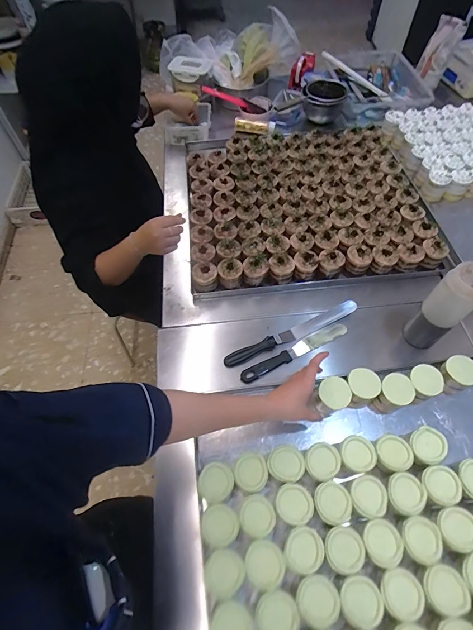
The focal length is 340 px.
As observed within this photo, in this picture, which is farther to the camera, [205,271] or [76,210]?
[76,210]

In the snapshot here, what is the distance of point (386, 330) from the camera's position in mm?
770

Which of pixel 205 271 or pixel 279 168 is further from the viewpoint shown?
pixel 279 168

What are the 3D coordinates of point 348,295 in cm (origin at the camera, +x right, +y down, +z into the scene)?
(27.7, -4.9, 83.0)

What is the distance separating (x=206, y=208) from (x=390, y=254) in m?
0.464

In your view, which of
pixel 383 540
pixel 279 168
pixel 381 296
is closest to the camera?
pixel 383 540

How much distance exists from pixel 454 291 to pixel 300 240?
347 mm

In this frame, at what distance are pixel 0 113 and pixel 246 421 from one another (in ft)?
7.770

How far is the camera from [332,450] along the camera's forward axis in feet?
1.812

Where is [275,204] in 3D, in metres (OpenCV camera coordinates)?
(0.102, -0.287, 0.871)

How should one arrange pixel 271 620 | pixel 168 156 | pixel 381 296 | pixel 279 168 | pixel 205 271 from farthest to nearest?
pixel 168 156
pixel 279 168
pixel 381 296
pixel 205 271
pixel 271 620

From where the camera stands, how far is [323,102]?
3.587ft

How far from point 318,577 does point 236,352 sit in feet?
1.282

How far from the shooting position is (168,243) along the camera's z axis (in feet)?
2.247

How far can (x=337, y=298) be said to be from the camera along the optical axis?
0.831m

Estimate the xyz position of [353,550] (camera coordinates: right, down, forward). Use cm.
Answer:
(16.9, 34.0, 48.5)

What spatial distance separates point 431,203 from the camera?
932mm

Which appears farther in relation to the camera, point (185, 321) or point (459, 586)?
point (185, 321)

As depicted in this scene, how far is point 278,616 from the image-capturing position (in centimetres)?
44.7

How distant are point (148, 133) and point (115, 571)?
2.767 metres

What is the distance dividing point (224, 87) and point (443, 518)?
4.243 ft

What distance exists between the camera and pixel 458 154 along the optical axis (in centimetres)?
94.3

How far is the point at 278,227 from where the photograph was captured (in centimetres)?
83.0
